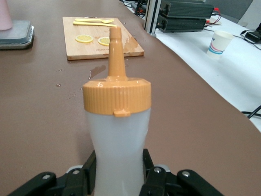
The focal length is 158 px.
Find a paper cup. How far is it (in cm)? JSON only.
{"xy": [220, 43], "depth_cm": 57.1}
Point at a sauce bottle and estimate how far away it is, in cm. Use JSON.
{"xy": [117, 135], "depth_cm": 11.9}
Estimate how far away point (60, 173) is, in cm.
23.1
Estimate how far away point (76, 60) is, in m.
0.455
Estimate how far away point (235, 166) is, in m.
0.272
